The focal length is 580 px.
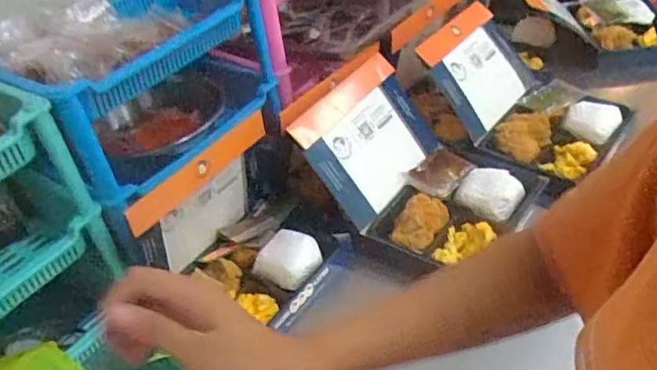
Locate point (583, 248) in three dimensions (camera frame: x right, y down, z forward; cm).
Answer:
(16.7, 4.1, 37.9)

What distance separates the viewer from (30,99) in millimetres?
554

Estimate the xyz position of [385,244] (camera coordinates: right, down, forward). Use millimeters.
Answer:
(74, 79, 759)

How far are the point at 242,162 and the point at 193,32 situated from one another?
0.562 ft

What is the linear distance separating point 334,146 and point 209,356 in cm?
46.2

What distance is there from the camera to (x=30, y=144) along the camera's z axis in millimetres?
557

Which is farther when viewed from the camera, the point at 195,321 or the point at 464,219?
the point at 464,219

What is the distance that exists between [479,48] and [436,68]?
0.118 metres

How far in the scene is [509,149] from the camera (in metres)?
0.863

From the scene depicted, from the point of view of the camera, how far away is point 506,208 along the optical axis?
784 mm

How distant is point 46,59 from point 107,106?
7.3cm

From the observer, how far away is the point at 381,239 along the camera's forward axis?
76.4cm

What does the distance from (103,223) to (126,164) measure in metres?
0.072

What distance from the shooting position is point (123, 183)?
669 mm

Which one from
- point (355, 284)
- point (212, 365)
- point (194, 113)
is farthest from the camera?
point (194, 113)

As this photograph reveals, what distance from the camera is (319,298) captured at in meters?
0.717

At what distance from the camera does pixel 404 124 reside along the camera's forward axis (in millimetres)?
861

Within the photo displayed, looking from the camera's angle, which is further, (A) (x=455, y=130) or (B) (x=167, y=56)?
(A) (x=455, y=130)

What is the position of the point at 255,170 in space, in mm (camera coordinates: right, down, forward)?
(-97, -19, 775)

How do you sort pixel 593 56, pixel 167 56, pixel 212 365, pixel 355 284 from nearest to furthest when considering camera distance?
pixel 212 365
pixel 167 56
pixel 355 284
pixel 593 56

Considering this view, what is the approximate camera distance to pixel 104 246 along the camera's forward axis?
0.673 meters

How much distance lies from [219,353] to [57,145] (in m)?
0.339
